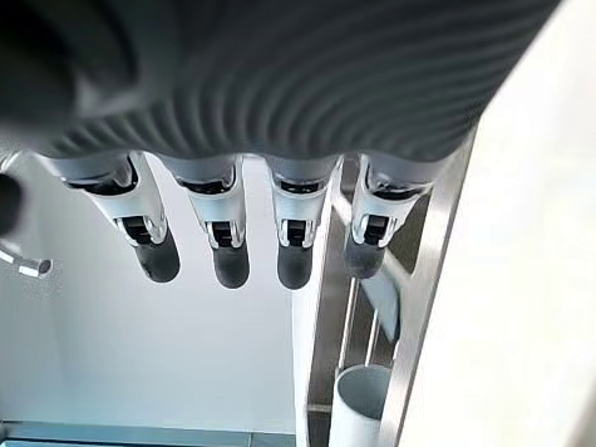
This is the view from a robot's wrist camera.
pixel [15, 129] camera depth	2.3 inches
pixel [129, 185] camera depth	4.4 inches
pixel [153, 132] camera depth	2.7 inches
